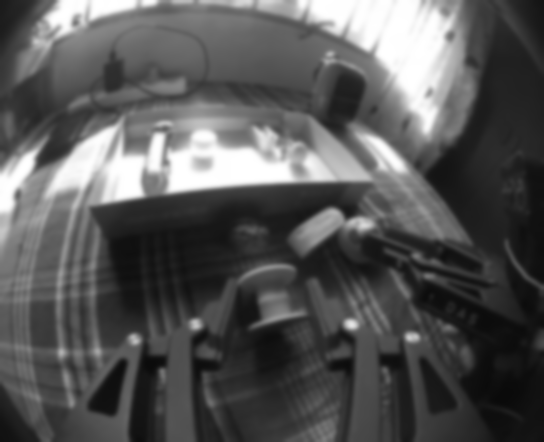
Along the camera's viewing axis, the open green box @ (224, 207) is 0.14 meters out.
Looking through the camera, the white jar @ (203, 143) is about 0.18 meters away.
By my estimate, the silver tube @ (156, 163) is 0.14 meters from the camera.
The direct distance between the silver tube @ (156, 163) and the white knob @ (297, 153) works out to 0.14 meters.
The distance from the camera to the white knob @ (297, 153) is 0.22 meters.
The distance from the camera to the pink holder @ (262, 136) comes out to 0.22 meters.
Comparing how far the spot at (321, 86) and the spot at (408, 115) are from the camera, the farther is the spot at (408, 115).
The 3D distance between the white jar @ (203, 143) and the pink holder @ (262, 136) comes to 0.07 meters.
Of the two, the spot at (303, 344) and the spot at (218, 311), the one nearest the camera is the spot at (218, 311).
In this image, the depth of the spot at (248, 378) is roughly 0.10 meters.
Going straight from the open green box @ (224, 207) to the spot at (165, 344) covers 0.10 meters.
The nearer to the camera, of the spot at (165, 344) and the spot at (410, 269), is the spot at (165, 344).
